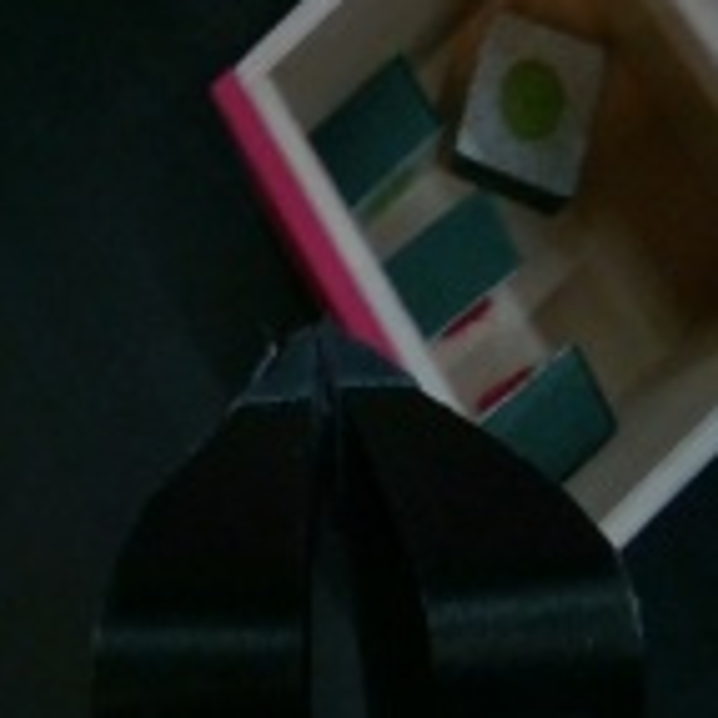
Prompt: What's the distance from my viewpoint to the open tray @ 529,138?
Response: 236 mm.

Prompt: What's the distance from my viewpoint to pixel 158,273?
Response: 262 mm.

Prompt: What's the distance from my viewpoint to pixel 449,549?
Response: 84 mm.

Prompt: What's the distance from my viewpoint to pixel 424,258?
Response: 224 mm.

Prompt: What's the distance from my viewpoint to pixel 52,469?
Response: 253 mm.

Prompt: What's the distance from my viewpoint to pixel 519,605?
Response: 77 mm.

